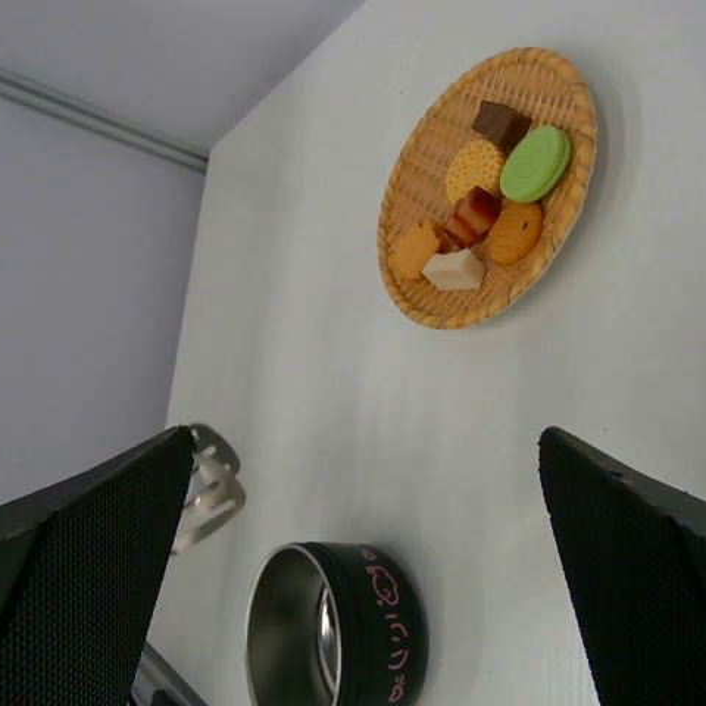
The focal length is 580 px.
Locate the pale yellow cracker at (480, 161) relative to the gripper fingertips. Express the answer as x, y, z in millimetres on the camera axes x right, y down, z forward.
70, -145, 216
